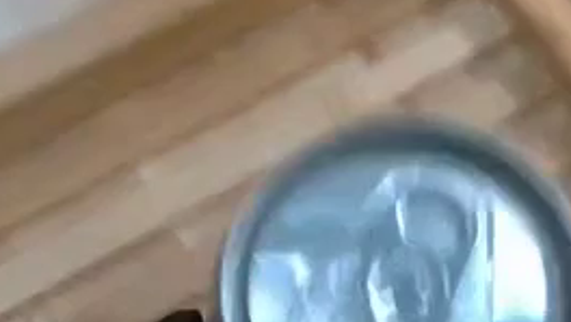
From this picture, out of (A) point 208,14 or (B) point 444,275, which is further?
(A) point 208,14

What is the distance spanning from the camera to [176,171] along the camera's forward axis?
0.241 m

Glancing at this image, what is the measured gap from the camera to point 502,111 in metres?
0.238

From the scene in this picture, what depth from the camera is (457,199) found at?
10.7 centimetres

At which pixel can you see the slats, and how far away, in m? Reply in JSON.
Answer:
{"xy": [219, 113], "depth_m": 0.247}

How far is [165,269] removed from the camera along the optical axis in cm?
22.9

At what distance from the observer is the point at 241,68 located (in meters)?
0.253

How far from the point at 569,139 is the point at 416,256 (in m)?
0.152

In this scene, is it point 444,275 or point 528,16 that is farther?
point 528,16

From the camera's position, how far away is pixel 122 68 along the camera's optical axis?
24.2 cm

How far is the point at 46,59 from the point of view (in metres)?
0.233

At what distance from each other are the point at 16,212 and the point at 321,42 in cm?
11.7

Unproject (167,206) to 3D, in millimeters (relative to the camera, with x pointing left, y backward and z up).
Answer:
(38, -237, -15)

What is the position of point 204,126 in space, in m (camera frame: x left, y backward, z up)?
(0.026, -0.246, 0.011)

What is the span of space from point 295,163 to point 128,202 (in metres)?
0.138

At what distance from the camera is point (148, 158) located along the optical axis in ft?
0.799

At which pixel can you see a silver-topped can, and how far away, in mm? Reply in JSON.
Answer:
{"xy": [403, 318], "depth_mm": 100}

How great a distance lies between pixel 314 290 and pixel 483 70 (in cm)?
16.3
